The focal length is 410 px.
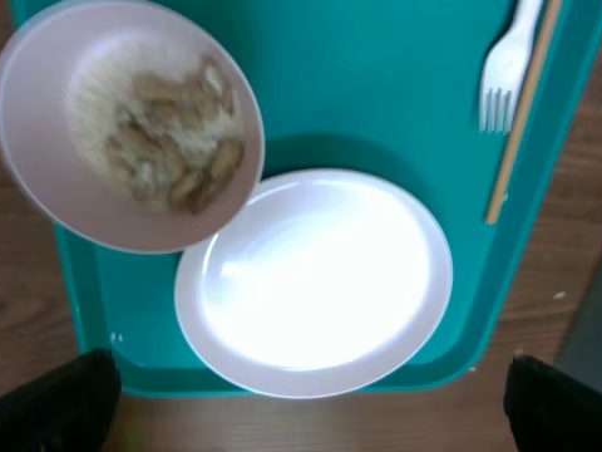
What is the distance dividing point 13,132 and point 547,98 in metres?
0.289

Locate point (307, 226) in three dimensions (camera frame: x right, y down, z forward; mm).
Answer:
(5, 0, 268)

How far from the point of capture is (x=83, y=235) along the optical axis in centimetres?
21.0

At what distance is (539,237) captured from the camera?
29.6 cm

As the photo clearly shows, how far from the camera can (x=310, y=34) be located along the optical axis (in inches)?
8.68

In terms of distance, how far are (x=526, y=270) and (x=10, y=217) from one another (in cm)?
35.9

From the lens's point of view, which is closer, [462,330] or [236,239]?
[236,239]

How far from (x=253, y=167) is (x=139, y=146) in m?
0.064

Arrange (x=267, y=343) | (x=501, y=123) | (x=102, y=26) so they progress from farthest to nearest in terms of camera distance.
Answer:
(x=267, y=343) → (x=501, y=123) → (x=102, y=26)

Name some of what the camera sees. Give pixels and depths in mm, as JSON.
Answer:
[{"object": "white plate", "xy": [315, 271], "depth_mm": 285}, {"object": "white fork", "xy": [507, 69], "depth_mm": 231}]

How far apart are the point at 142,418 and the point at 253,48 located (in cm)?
30.2

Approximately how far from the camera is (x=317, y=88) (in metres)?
0.233

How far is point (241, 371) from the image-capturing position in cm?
30.8

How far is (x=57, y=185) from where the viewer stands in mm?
206

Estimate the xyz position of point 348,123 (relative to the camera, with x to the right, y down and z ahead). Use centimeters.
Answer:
(2.8, -6.1, 24.3)

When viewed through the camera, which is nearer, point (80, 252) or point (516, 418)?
point (516, 418)

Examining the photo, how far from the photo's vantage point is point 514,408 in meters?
0.090

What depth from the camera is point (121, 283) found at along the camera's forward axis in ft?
0.912
